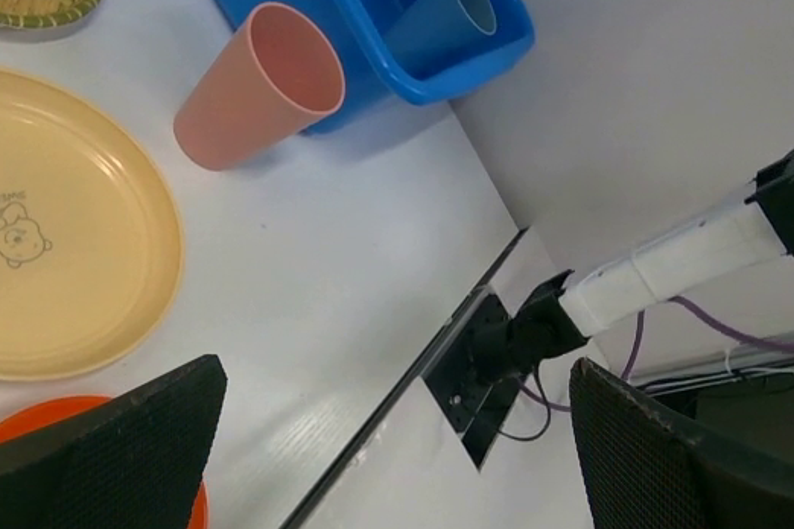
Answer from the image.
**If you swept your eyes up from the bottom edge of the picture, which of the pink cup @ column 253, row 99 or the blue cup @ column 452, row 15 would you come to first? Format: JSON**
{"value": "the pink cup"}

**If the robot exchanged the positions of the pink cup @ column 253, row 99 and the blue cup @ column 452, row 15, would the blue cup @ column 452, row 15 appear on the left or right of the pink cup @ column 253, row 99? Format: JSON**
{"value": "left"}

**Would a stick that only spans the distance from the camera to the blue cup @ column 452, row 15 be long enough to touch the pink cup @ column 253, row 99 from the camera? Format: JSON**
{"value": "yes"}

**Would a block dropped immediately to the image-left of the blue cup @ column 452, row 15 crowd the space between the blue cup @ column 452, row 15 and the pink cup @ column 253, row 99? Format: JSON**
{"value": "yes"}

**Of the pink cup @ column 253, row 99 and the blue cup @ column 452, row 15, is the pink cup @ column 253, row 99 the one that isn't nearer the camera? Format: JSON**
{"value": "no"}

